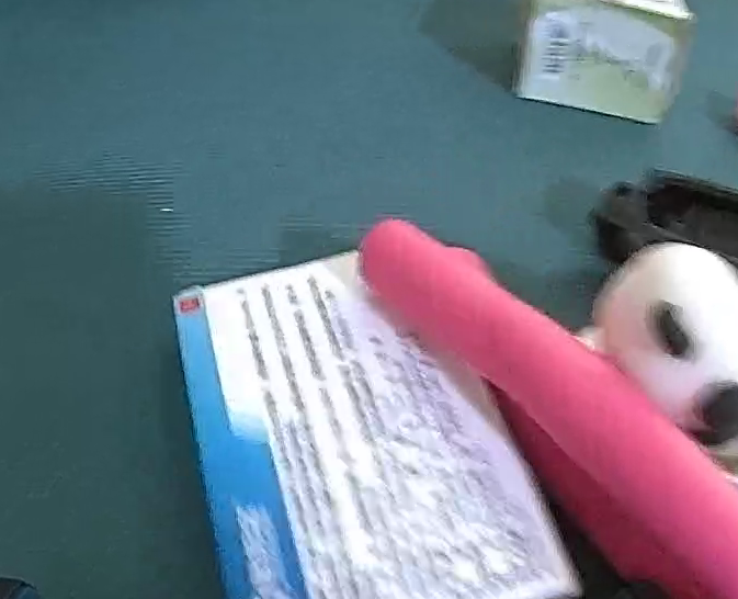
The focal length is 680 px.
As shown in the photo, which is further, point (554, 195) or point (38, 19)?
point (38, 19)

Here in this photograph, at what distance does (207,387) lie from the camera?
0.401 ft

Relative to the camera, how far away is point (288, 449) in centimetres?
11.3

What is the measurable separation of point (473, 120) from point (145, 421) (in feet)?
0.458

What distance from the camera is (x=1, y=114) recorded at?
22.0 cm

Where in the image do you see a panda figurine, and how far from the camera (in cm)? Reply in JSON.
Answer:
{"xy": [710, 352], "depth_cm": 9.7}

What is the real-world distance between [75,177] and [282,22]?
4.46 inches

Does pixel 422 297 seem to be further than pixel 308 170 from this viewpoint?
No

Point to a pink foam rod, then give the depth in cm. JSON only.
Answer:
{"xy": [600, 451], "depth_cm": 9.9}

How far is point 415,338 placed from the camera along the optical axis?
0.419 ft

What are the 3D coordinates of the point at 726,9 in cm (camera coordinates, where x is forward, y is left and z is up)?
(30.3, -19.2, 16.1)

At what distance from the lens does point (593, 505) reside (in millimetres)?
108

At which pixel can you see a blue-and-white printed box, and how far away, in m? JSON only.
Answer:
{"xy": [370, 473], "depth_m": 0.109}

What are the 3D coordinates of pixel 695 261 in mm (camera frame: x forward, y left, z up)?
(101, -53, 7)

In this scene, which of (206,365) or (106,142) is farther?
(106,142)

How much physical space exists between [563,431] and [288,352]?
53 mm

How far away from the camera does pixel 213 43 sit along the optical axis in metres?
0.246

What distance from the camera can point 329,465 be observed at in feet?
0.363

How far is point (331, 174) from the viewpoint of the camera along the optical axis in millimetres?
192

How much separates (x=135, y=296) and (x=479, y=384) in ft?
0.293
